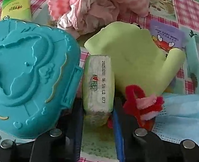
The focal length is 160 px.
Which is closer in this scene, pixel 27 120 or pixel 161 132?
pixel 27 120

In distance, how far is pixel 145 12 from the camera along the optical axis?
9.16 inches

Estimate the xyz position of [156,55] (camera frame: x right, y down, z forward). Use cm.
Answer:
(6.9, -3.0, 18.3)

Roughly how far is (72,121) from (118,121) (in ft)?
0.089

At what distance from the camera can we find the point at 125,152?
7.2 cm

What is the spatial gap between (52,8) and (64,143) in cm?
16.8

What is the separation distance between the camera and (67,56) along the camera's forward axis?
95mm

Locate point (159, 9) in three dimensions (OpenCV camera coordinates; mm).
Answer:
(116, -131, 266)

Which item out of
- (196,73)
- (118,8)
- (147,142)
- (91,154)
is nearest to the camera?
(147,142)

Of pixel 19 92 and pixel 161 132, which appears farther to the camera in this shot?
pixel 161 132

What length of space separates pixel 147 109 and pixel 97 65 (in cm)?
5.5

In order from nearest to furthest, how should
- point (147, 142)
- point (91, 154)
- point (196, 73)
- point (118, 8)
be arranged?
point (147, 142)
point (91, 154)
point (196, 73)
point (118, 8)

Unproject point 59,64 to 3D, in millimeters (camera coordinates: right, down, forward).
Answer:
(-23, -9, 91)

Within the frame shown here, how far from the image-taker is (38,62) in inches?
3.45

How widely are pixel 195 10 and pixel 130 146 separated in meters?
0.353

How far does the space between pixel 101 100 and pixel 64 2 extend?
0.432 feet

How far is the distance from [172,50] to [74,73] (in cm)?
12.1

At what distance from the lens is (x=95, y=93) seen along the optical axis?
0.111 meters

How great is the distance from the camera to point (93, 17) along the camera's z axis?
18.0 cm

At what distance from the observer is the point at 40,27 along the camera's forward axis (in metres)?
0.101

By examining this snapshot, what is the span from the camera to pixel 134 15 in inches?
9.47

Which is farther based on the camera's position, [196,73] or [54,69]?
[196,73]

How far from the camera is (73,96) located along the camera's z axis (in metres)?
0.095
